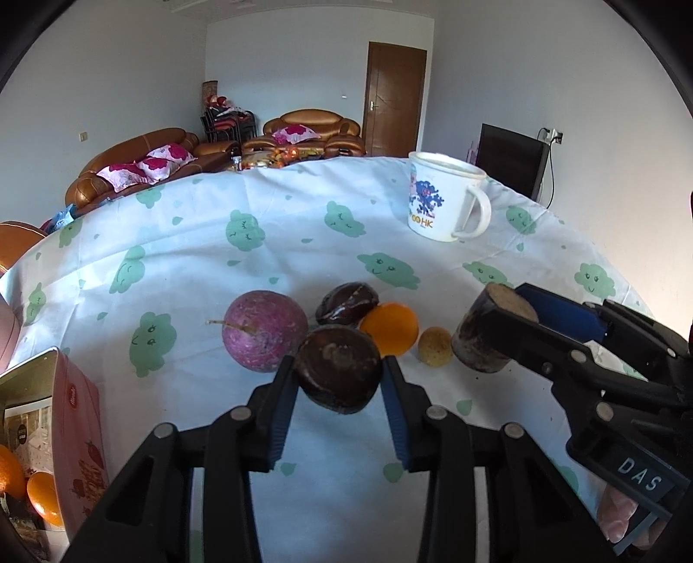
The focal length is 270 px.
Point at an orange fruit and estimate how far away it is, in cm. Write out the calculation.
Position in the image: (390, 328)
Edges: (376, 307), (410, 349)
Span in the image = sqrt((410 - 376)^2 + (349 - 307)^2) = 54 px
Actual span: about 3.4 cm
Distance = focal length * actual span / span in the image = 270 * 3.4 / 54 = 17.0 cm
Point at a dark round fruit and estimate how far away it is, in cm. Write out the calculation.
Position in the image: (339, 373)
Edges: (298, 347), (377, 386)
Span in the image = sqrt((377 - 298)^2 + (386 - 347)^2) = 88 px
Actual span: about 3.7 cm
Distance = focal length * actual span / span in the image = 270 * 3.7 / 88 = 11.4 cm
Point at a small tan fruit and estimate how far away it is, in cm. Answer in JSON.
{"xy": [435, 346], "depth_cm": 16.1}
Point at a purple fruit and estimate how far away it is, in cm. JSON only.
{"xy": [263, 330], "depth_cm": 13.2}
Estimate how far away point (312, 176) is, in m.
0.325
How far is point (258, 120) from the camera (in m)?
3.328
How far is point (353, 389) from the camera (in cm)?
10.2
